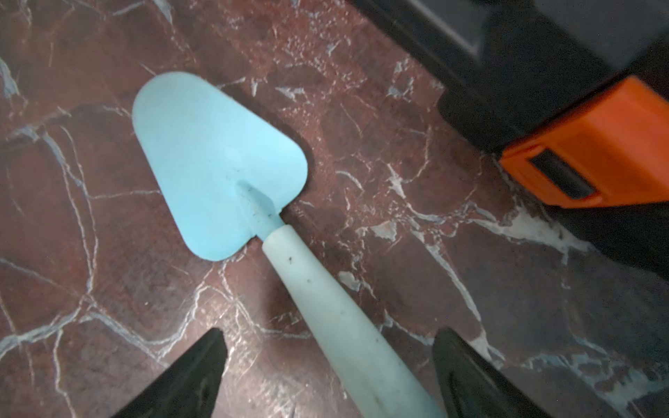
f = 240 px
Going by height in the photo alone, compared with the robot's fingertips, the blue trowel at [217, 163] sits higher.
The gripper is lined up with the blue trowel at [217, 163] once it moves 0.063 meters to the left and 0.050 meters up.
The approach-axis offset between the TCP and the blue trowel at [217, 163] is 0.063 meters.
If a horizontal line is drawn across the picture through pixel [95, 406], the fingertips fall above it.
